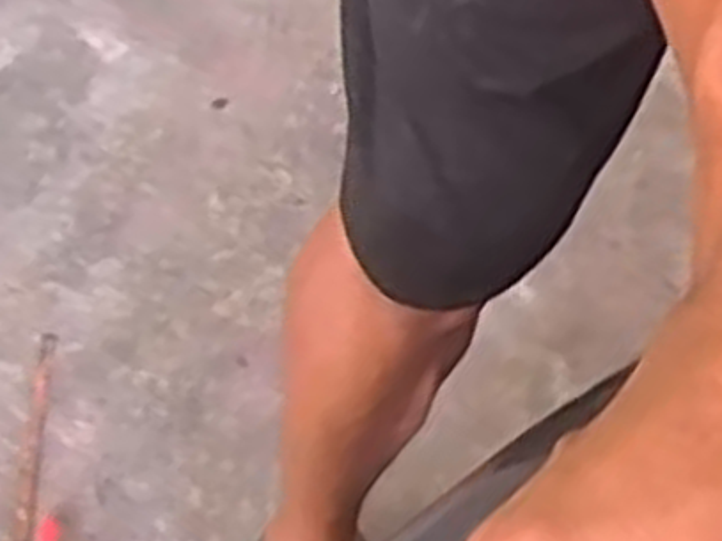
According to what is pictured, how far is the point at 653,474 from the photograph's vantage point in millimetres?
227

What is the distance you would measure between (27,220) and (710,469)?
1.063 metres

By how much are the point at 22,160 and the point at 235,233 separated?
0.764 ft

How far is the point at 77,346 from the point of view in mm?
1130

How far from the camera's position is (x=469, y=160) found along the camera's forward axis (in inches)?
20.69

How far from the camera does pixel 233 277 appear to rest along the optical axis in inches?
46.65

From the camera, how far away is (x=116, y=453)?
3.504 ft

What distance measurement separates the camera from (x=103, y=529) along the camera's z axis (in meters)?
1.024

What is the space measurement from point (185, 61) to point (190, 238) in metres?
0.230

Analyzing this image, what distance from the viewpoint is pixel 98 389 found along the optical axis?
1105 millimetres

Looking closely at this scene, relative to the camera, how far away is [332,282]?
66.4cm

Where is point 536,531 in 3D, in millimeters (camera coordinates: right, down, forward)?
(30, 45, 228)

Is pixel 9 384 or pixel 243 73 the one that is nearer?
pixel 9 384

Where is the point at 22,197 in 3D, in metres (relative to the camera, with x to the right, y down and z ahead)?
(-0.331, -0.071, 1.232)

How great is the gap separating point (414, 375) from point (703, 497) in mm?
486

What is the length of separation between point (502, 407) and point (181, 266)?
321 millimetres

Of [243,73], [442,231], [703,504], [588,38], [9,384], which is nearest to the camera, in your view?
[703,504]

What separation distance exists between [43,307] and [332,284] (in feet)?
1.840

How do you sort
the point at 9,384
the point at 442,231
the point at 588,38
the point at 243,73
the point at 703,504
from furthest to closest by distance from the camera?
the point at 243,73 > the point at 9,384 > the point at 442,231 > the point at 588,38 > the point at 703,504

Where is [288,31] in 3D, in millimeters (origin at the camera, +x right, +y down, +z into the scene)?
(-77, -254, 1355)

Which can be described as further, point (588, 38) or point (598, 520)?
point (588, 38)

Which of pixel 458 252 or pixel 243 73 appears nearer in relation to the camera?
pixel 458 252

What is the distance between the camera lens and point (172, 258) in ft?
3.939
